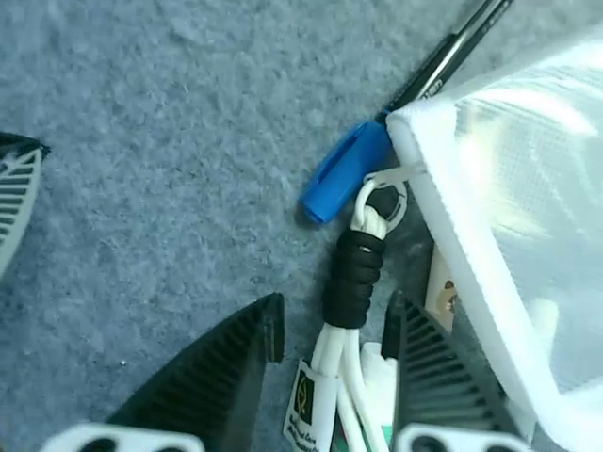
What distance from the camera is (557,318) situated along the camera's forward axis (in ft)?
0.54

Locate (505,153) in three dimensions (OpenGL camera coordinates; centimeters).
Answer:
(7.2, 2.7, -15.9)

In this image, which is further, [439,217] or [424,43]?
[424,43]

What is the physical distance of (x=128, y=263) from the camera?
160mm

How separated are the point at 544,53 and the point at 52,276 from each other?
202 mm

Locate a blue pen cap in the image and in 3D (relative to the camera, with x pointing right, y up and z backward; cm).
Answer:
(344, 169), at (1.1, 2.0, -15.1)

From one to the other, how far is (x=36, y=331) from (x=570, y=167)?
21.1 centimetres

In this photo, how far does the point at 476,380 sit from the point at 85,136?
0.497 ft

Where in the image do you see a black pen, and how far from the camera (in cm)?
(452, 52), 15.3 cm

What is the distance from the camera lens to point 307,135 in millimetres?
159

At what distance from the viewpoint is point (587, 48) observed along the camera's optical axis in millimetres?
159

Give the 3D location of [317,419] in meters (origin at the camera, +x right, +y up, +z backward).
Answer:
(0.002, -0.067, -0.148)

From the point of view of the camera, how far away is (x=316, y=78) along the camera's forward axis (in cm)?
15.8

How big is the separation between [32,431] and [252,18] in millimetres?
177

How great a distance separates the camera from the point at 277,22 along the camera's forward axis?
157 mm

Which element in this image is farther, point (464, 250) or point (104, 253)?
point (104, 253)

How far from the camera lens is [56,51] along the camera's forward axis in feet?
0.51

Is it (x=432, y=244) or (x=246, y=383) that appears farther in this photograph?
(x=432, y=244)

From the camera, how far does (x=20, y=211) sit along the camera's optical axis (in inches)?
4.93
